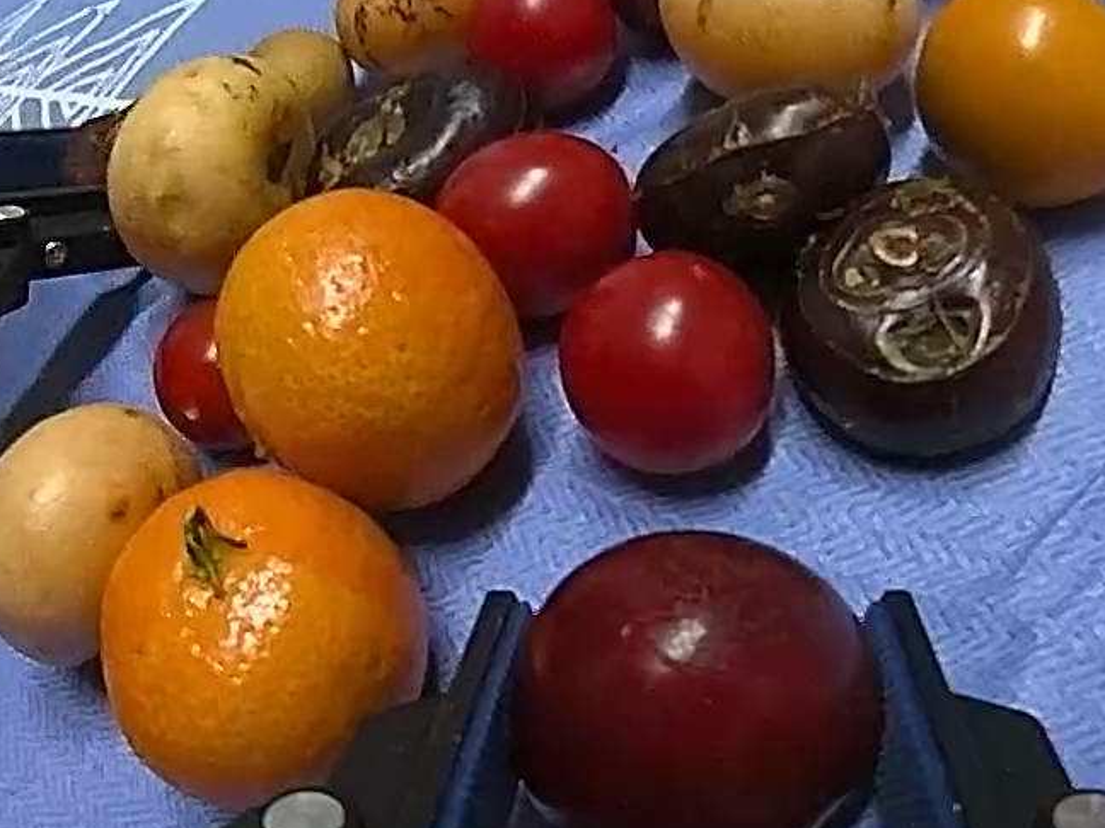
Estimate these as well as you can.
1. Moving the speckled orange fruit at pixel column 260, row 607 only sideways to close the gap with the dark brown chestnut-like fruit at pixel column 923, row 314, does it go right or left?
right
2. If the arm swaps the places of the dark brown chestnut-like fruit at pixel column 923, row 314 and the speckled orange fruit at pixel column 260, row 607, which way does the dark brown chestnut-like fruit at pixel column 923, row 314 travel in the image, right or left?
left
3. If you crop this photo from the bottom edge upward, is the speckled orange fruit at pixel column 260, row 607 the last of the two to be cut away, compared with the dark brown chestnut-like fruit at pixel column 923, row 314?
no
